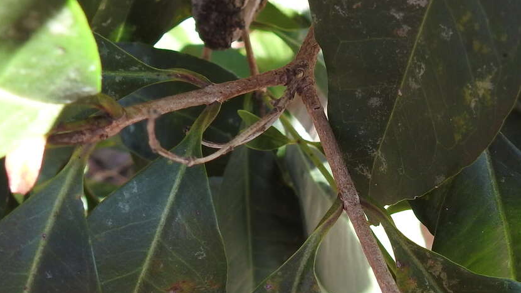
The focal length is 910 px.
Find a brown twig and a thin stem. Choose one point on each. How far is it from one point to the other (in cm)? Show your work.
Brown twig: pixel (352, 199), depth: about 16.6 cm
Thin stem: pixel (189, 100), depth: about 16.0 cm
Offset across the image: about 3.3 cm
Depth offset = 16.6 - 16.0 = 0.6 cm
Distance = sqrt(offset across the image^2 + depth offset^2) = sqrt(3.3^2 + 0.6^2) = 3.4 cm
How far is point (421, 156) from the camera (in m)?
0.15
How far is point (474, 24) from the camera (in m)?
0.14
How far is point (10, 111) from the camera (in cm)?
12.8
